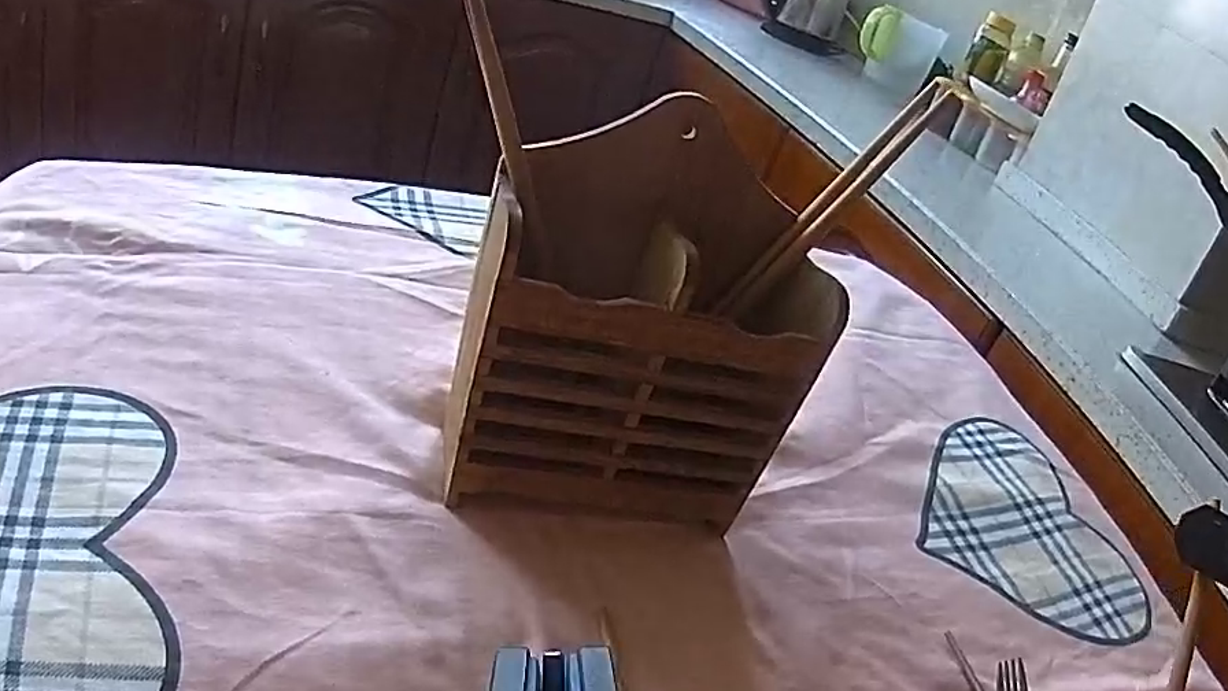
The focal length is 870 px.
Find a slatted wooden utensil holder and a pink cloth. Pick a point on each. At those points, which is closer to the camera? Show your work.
Slatted wooden utensil holder: at (633, 396), depth ≈ 39.1 cm
Pink cloth: at (265, 343), depth ≈ 47.2 cm
Comparison: 39.1 < 47.2
Closer to the camera: slatted wooden utensil holder
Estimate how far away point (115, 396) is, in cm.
41.2
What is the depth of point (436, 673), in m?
0.346
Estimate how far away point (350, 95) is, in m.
1.381
